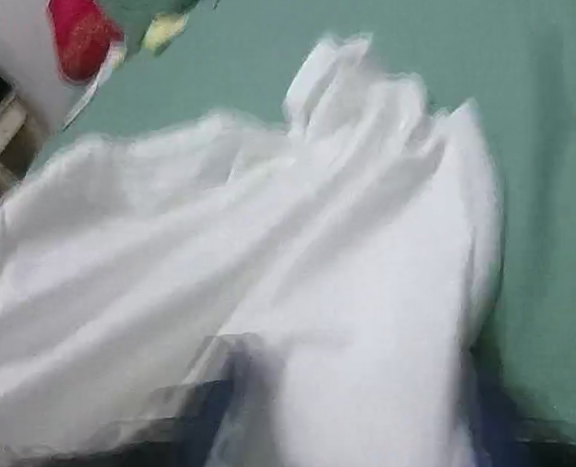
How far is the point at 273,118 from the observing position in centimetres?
33.0

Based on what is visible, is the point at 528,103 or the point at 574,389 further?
the point at 528,103

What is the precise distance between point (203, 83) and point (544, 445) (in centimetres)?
52.9

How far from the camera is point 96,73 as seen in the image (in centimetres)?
144.7

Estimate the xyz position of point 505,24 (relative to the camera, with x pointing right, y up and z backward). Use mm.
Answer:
(122, 122, -223)

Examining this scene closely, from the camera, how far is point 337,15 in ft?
1.29

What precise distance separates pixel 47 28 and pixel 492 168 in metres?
2.27

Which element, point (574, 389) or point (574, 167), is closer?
point (574, 389)

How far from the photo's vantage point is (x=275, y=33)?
471 millimetres

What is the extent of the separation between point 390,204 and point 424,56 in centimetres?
13.6

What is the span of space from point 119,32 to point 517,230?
1515 millimetres

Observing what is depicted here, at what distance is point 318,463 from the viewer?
121mm

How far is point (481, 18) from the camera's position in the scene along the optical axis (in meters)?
0.24

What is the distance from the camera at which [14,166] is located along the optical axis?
202.8 cm

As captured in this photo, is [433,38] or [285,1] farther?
[285,1]

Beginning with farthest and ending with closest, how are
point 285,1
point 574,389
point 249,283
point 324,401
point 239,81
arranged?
point 285,1 → point 239,81 → point 249,283 → point 324,401 → point 574,389

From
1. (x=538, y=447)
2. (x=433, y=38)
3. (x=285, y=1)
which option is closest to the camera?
(x=538, y=447)

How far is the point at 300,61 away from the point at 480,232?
0.28m

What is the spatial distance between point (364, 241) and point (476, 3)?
0.666 feet

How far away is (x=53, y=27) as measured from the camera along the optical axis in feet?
4.69

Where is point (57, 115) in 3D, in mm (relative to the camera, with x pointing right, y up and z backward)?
(-1219, 603, -2128)

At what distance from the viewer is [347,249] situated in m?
0.17

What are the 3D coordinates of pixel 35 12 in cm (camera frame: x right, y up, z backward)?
(-122.9, 102.0, -174.9)
